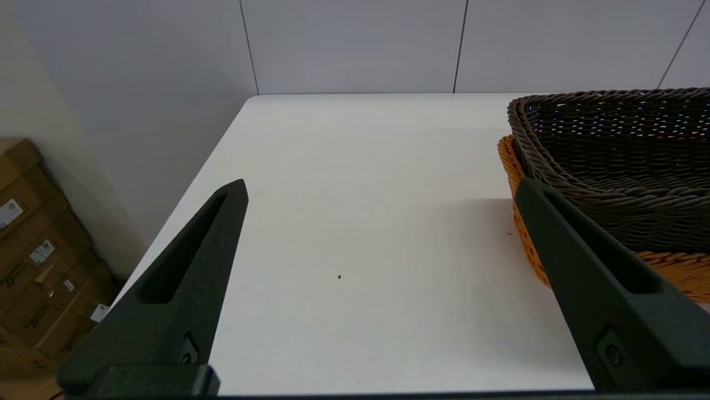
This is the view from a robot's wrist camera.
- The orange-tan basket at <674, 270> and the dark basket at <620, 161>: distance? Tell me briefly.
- Around 20.3 cm, point to point.
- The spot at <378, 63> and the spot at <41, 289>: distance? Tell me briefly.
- Around 103.0 cm, point to point.
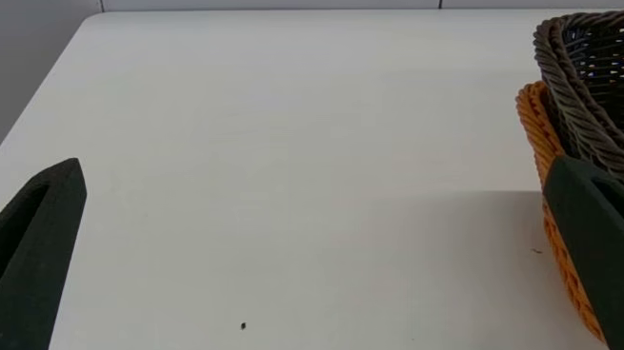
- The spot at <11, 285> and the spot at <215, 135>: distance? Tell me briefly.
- Around 43.9 cm, point to point.
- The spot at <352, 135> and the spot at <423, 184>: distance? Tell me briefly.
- Around 8.2 cm, point to point.
